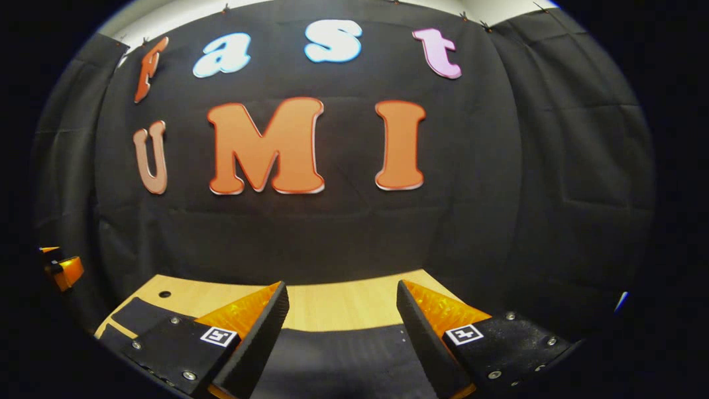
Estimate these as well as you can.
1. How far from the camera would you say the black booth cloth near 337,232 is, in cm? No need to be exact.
~71 cm
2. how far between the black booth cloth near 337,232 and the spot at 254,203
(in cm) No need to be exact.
~30 cm
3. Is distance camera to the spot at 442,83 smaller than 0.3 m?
No
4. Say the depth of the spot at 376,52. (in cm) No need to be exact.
~59 cm
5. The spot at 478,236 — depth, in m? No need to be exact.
~0.85 m
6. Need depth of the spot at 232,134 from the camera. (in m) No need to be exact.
~0.58 m
